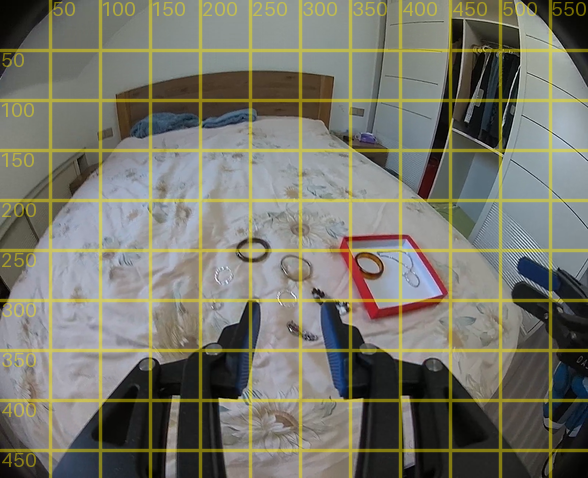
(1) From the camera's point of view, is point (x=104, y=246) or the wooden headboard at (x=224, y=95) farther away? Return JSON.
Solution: {"estimate": "wooden headboard at (x=224, y=95)"}
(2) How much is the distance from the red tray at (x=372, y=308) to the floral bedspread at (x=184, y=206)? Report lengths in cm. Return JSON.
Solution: {"estimate_cm": 60.1}
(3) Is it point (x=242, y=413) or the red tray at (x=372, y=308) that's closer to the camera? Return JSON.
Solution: {"estimate": "point (x=242, y=413)"}
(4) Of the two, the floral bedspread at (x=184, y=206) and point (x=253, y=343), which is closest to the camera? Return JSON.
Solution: {"estimate": "point (x=253, y=343)"}
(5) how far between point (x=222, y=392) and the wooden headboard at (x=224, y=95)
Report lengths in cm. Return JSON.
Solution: {"estimate_cm": 193.5}
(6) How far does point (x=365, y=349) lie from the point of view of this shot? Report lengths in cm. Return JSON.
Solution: {"estimate_cm": 7.5}
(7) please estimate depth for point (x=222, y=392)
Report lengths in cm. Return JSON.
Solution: {"estimate_cm": 6.3}
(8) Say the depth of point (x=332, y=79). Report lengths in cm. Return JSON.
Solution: {"estimate_cm": 155.9}
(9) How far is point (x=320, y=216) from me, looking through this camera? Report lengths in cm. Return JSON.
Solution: {"estimate_cm": 63.6}
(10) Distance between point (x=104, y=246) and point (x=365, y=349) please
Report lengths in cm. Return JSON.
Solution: {"estimate_cm": 69.9}
